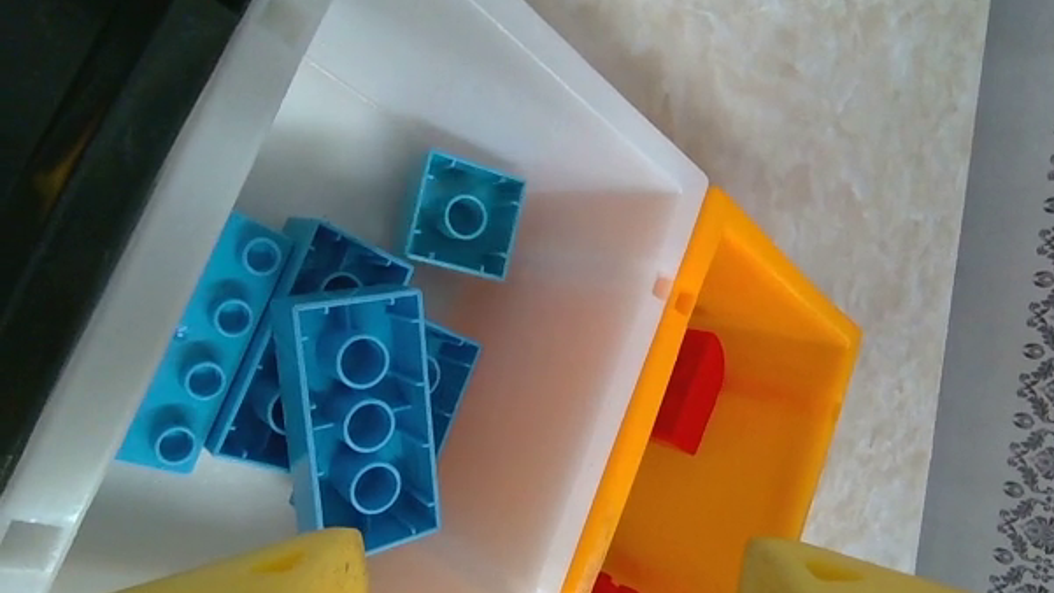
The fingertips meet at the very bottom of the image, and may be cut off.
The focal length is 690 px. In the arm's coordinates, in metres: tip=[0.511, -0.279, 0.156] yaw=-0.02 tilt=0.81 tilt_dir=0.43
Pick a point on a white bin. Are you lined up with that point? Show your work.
White bin: at (579, 239)
Going straight down, the gripper lands at: (296, 430)
Offset right in the picture ≈ 0.078 m
Offset up in the picture ≈ 0.042 m
Picture right, in the arm's axes = (cos(yaw), sin(yaw)) = (cos(-0.02), sin(-0.02)) = (1.000, -0.020)
Picture up, in the arm's axes = (-sin(yaw), cos(yaw)) = (0.020, 1.000)
Move = offset right * picture right + offset up * picture up = 0.078 * (1.000, -0.020) + 0.042 * (0.020, 1.000) = (0.079, 0.040) m
Target = tip + move = (0.511, -0.279) + (0.079, 0.040) = (0.590, -0.239) m
Length of the move = sqrt(0.079^2 + 0.040^2) = 0.089 m
Lined up (within 0.02 m)? 0.089 >= 0.02, so no
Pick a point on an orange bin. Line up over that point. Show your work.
Orange bin: at (772, 467)
Going straight down, the gripper lands at: (296, 430)
Offset right in the picture ≈ 0.172 m
Offset up in the picture ≈ -0.045 m
Picture right, in the arm's axes = (cos(yaw), sin(yaw)) = (cos(-0.02), sin(-0.02)) = (1.000, -0.020)
Picture up, in the arm's axes = (-sin(yaw), cos(yaw)) = (0.020, 1.000)
Move = offset right * picture right + offset up * picture up = 0.172 * (1.000, -0.020) + (-0.045) * (0.020, 1.000) = (0.171, -0.048) m
Target = tip + move = (0.511, -0.279) + (0.171, -0.048) = (0.682, -0.327) m
Length of the move = sqrt(0.171^2 + (-0.048)^2) = 0.178 m
Lined up before moving (within 0.02 m)? 0.178 >= 0.02, so no
